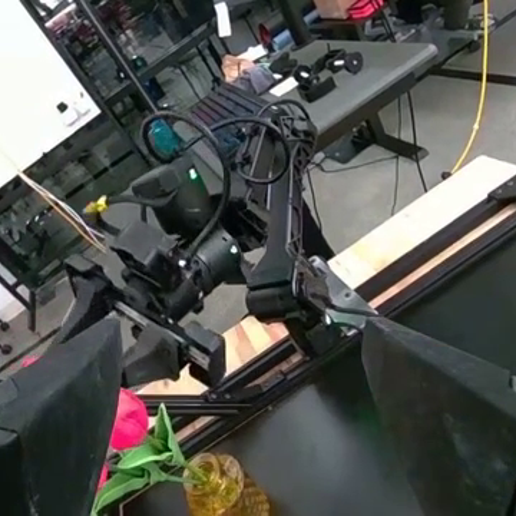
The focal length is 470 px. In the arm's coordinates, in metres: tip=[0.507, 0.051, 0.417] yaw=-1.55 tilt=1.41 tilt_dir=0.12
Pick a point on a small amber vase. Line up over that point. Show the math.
Small amber vase: at (224, 493)
Going straight down, the gripper lands: below the image
Error right in the image ≈ -0.206 m
Error up in the image ≈ 0.207 m
Image right, in the arm's axes = (cos(yaw), sin(yaw)) = (cos(-1.55), sin(-1.55)) = (0.021, -1.000)
Image up, in the arm's axes = (-sin(yaw), cos(yaw)) = (1.000, 0.021)
Move = error right * image right + error up * image up = -0.206 * (0.021, -1.000) + 0.207 * (1.000, 0.021) = (0.203, 0.210) m
Target = tip + move = (0.507, 0.051) + (0.203, 0.210) = (0.710, 0.261) m
Length of the move = sqrt(0.203^2 + 0.210^2) = 0.292 m
Lined up before moving (within 0.02 m)? 0.292 >= 0.02, so no
